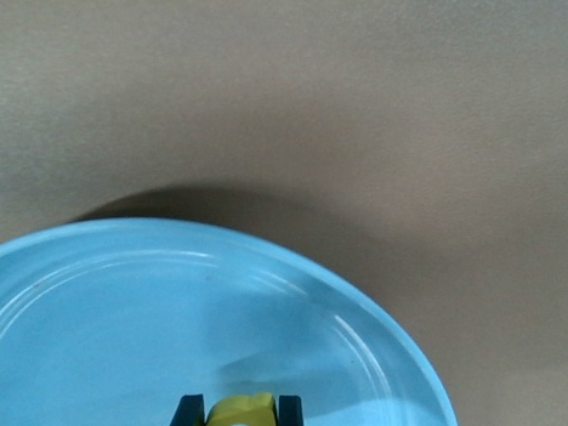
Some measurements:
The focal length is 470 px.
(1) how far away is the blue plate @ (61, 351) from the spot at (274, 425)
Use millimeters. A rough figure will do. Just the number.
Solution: 80
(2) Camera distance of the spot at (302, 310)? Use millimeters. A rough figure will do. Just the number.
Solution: 152
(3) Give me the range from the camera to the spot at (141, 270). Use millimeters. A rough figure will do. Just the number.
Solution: 148
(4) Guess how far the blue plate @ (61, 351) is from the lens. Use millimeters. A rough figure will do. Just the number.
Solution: 159
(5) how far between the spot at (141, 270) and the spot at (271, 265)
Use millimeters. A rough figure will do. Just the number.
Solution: 42
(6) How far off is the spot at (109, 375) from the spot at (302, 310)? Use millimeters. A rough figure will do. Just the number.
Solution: 74
